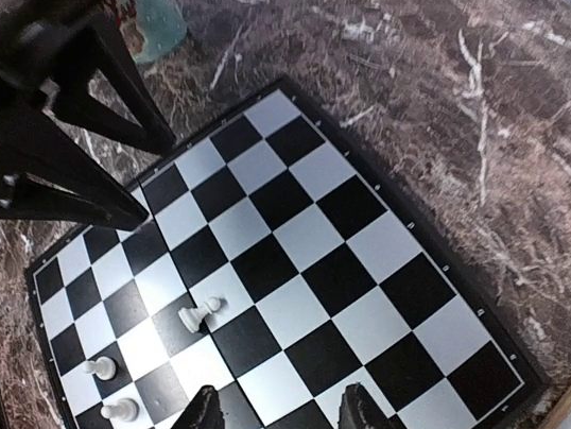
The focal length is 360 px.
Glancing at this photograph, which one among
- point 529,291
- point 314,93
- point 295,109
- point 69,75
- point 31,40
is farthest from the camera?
point 314,93

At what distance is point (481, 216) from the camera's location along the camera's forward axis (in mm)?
209

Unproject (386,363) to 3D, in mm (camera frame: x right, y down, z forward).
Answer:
(53, 78, 175)

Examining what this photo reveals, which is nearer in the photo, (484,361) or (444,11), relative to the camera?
(484,361)

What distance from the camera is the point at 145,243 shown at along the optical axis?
0.787 feet

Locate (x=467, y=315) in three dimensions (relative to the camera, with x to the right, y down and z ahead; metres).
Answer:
(0.098, 0.054, 0.174)

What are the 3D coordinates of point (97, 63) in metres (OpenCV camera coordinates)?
(-0.090, -0.073, 0.148)

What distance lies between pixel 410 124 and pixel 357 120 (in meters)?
0.04

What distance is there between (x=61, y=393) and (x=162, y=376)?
3.73 inches

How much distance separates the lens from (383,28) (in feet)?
0.96

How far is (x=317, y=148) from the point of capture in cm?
23.7

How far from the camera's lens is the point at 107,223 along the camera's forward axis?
0.15 meters

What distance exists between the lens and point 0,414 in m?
0.23

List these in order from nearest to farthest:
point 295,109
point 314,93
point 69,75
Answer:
point 69,75, point 295,109, point 314,93

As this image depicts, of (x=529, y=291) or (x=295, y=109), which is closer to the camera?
(x=529, y=291)

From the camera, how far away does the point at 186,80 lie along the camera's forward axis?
1.059ft

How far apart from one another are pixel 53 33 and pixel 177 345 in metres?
0.18

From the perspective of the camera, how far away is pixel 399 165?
0.24m

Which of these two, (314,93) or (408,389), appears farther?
(314,93)

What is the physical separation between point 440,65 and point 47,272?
365mm

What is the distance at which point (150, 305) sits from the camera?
220 mm

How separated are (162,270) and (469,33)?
1.041 ft

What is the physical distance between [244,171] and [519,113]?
21.0 cm
